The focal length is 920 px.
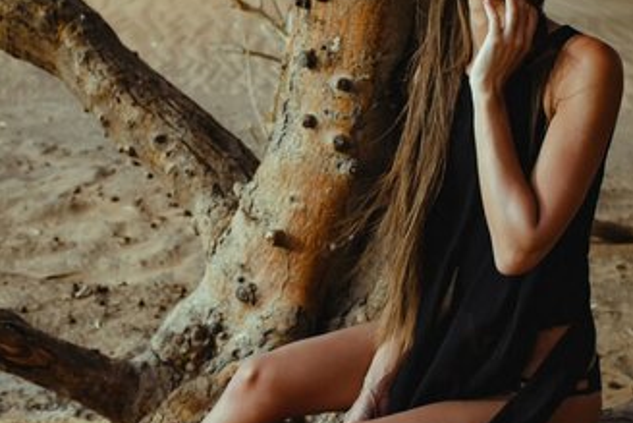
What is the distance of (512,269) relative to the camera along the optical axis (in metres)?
1.83

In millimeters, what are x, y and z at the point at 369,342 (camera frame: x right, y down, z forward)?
(126, 312, 2212)

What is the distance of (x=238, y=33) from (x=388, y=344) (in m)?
8.96

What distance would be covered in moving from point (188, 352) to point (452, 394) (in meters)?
1.01

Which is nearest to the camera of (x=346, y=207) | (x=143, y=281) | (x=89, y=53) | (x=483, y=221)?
(x=483, y=221)

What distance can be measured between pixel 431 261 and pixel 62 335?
6.94ft

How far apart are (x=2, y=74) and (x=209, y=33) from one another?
2671 mm

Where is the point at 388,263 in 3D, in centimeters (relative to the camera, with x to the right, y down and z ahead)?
(18, 13, 229)

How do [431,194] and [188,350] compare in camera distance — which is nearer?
[431,194]

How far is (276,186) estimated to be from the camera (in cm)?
255

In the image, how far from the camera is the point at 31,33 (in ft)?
9.80

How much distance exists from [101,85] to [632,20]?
986 centimetres

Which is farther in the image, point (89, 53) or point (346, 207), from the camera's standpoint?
point (89, 53)

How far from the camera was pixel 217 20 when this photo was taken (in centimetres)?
1120

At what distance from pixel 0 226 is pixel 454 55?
11.3ft

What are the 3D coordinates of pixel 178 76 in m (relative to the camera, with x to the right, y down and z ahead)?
(-1.39, -1.36, 9.27)

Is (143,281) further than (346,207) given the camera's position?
Yes

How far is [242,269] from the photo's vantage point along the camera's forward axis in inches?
104

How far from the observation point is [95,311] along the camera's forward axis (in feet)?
13.0

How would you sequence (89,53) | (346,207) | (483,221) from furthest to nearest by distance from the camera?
1. (89,53)
2. (346,207)
3. (483,221)

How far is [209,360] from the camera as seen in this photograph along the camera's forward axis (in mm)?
2710

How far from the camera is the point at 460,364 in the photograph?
1948mm

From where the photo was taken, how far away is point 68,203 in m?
5.27
